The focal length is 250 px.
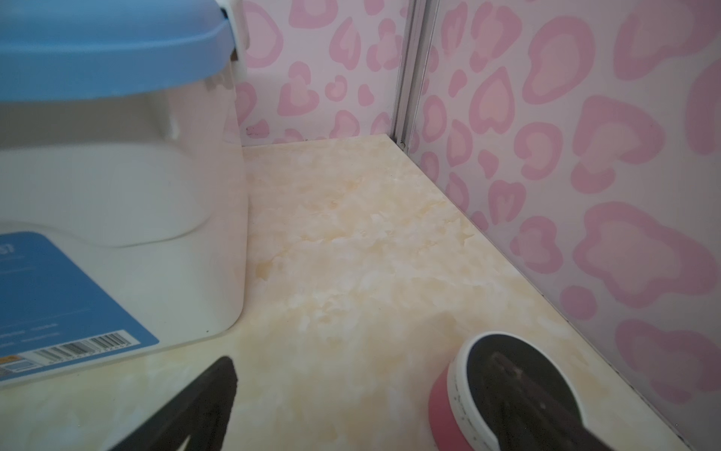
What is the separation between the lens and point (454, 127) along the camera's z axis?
0.395 meters

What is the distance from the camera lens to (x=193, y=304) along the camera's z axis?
0.144 m

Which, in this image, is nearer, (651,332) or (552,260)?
(651,332)

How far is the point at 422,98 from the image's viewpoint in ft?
1.479

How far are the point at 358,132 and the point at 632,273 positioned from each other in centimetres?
41.6

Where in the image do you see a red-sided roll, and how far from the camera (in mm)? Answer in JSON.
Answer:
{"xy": [449, 406], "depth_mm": 135}

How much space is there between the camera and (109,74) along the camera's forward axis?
6.3cm

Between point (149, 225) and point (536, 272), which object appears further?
point (536, 272)

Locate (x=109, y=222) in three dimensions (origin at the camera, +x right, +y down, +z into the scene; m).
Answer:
(-0.093, -0.002, 0.094)

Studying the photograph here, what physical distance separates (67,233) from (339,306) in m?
0.164

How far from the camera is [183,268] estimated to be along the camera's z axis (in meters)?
0.123

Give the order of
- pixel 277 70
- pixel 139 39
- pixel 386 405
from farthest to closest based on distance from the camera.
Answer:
pixel 277 70 → pixel 386 405 → pixel 139 39

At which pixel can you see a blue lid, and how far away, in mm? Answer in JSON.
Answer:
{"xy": [113, 64], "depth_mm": 62}

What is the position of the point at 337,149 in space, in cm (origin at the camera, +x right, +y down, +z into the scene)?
(-3.3, -11.6, 40.8)

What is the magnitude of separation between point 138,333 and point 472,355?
0.609 ft

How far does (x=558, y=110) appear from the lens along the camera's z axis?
0.259 meters

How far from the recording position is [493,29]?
1.013 ft

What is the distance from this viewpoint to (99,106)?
0.230 ft

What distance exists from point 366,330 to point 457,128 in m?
0.324
